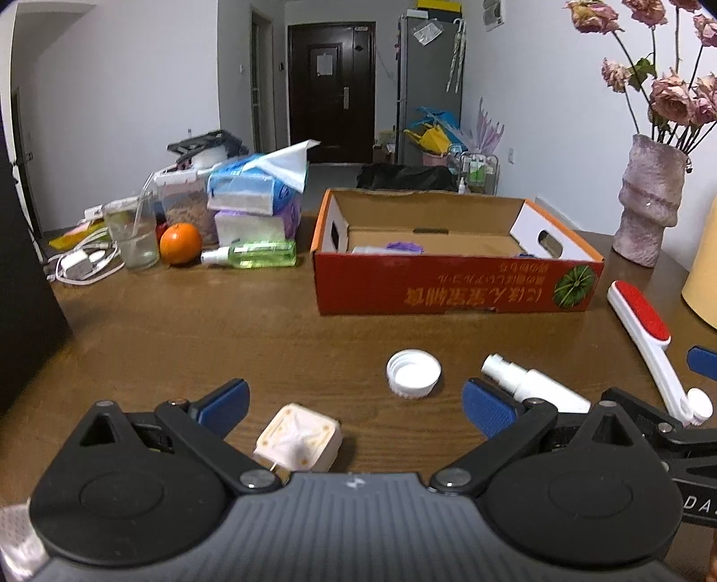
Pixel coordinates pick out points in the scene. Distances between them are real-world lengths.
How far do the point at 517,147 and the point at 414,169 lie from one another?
2.062 ft

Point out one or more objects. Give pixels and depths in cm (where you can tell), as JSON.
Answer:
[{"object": "brown wooden counter", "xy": [179, 340], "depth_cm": 30.3}, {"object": "drinking glass", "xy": [132, 240]}]

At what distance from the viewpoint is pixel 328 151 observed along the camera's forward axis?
4376 mm

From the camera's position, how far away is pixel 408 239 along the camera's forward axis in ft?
1.643

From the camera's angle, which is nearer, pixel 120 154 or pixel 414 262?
pixel 414 262

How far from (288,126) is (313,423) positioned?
4.748 metres

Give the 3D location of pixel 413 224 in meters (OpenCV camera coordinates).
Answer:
(0.089, -0.117, 0.518)

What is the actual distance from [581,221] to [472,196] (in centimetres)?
86.5

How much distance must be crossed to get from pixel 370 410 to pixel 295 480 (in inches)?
7.48

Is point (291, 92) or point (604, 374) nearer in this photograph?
point (604, 374)

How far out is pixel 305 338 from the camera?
0.310 metres

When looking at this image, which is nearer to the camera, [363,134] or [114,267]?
[114,267]

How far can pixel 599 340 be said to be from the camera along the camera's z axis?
0.299 meters

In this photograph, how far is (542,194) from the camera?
1325 mm

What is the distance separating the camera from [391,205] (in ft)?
1.643

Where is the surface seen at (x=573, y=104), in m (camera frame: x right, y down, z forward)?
(0.857, -0.769, 0.953)

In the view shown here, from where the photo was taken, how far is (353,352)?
296mm

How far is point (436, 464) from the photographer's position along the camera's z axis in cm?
20.1
